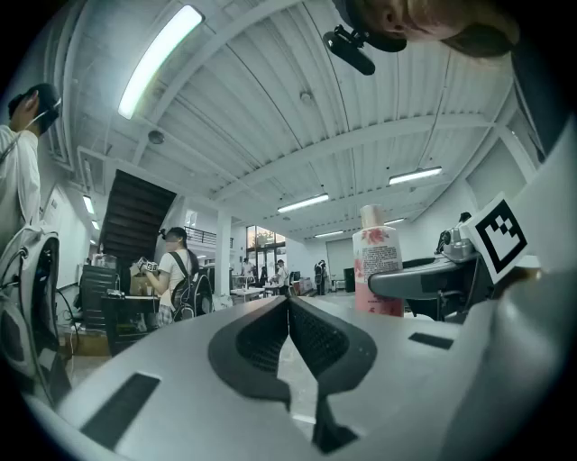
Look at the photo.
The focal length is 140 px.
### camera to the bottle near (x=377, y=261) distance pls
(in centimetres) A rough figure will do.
15

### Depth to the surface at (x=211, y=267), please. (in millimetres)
2852

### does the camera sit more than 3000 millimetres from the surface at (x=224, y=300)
No

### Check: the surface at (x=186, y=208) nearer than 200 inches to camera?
Yes

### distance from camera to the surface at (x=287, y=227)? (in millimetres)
4854

